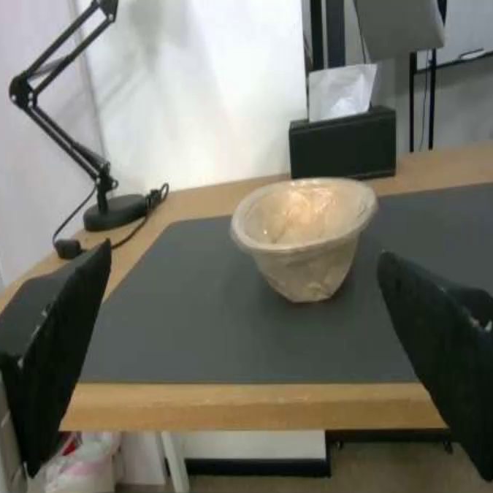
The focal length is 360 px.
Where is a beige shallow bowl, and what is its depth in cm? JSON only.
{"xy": [299, 227], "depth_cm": 45.0}
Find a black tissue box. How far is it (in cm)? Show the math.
Location: (353, 147)
Opposite edges: (289, 142), (395, 142)
Apparent size = 395 - 289 = 106 px
True size ≈ 19.5 cm
Depth = focal length · true size / apparent size = 360 · 19.5 / 106 = 66.2 cm
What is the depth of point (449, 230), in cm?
44.8
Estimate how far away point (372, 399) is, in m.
0.264
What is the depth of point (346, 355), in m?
0.303
